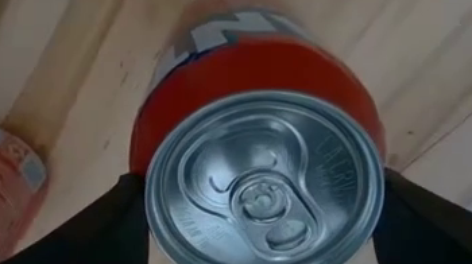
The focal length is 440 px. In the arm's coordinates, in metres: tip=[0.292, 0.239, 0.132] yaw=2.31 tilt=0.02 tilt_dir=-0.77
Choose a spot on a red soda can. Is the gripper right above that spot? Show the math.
Red soda can: at (258, 148)
Where the gripper would land: (250, 196)
Error right in the image ≈ 0.001 m
Error up in the image ≈ 0.016 m
Image right, in the arm's axes = (cos(yaw), sin(yaw)) = (cos(2.31), sin(2.31)) = (-0.674, 0.739)
Image up, in the arm's axes = (-sin(yaw), cos(yaw)) = (-0.739, -0.674)
Move = error right · image right + error up · image up = 0.001 · (-0.674, 0.739) + 0.016 · (-0.739, -0.674) = (-0.012, -0.010) m
New position = tip + move = (0.292, 0.239) + (-0.012, -0.010) = (0.280, 0.229) m
Distance to move = √((-0.012)² + (-0.010)²) = 0.016 m
Lined up (within 0.02 m)? 0.016 < 0.02, so yes
